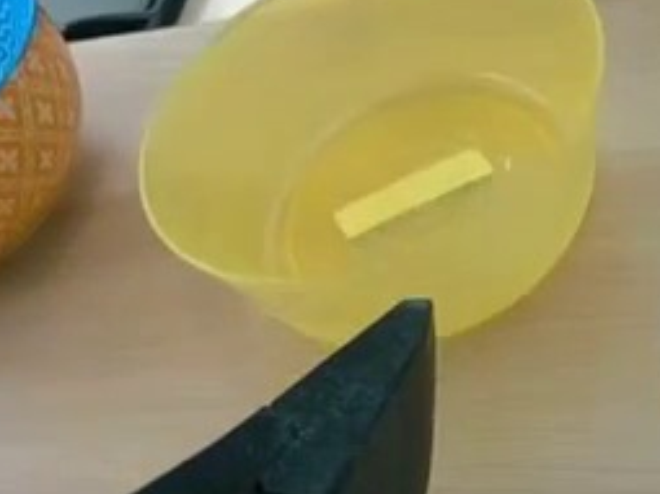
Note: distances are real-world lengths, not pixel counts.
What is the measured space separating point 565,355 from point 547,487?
3.1 centimetres

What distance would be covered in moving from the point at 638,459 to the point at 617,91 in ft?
0.36

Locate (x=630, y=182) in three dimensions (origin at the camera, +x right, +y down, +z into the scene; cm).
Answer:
(7.9, -1.7, 21.1)

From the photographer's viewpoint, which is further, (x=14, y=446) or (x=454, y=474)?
(x=14, y=446)

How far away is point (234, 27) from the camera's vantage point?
0.24 m

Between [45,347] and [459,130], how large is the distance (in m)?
0.14

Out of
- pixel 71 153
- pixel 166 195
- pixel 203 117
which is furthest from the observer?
pixel 71 153

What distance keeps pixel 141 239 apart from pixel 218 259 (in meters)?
0.07

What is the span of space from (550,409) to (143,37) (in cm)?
24.2

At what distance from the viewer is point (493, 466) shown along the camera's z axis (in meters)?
0.18

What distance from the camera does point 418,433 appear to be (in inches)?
3.61

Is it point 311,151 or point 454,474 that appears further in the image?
point 311,151

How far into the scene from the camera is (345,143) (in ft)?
0.85

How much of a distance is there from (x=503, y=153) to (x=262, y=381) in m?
0.09

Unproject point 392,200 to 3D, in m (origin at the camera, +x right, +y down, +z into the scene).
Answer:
(0.018, -0.013, 0.238)

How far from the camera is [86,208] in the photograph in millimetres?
297

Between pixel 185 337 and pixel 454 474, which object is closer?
pixel 454 474

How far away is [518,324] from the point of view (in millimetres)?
200

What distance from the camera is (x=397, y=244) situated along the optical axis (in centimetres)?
22.8

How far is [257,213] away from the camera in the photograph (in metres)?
0.25

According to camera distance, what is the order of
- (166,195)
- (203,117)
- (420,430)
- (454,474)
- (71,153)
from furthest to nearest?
1. (71,153)
2. (203,117)
3. (166,195)
4. (454,474)
5. (420,430)

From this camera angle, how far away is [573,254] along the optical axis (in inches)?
8.03

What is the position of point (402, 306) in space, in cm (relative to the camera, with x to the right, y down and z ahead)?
(0.9, 0.7, 10.5)
